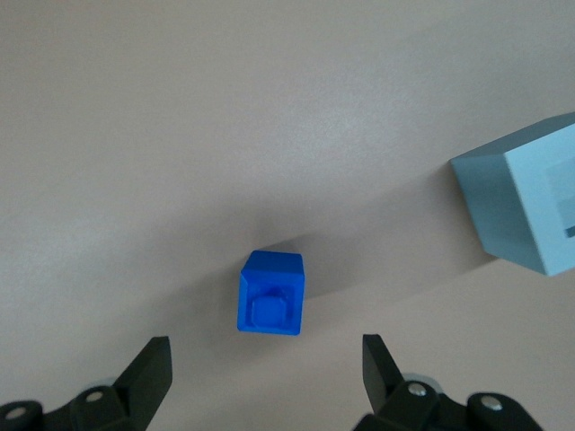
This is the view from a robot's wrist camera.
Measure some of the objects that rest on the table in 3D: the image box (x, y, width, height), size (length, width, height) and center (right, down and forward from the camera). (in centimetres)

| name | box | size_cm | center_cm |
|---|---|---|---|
| blue cube | [237, 251, 68, 84] | [4.7, 4.6, 7.4] | [-1.1, 5.7, 27.9] |

